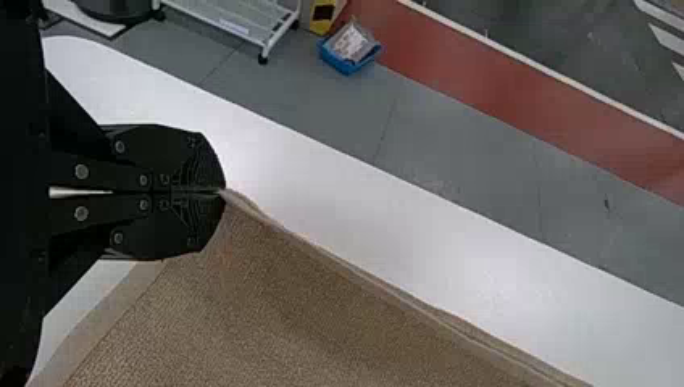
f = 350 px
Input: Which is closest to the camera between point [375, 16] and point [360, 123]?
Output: point [360, 123]
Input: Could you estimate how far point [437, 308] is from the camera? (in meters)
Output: 0.28 m
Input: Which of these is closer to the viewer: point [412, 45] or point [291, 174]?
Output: point [291, 174]
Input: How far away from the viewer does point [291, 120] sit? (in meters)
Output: 1.49 m
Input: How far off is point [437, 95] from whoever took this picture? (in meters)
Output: 1.93 m
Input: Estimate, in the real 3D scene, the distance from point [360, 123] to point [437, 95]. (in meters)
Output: 0.59 m
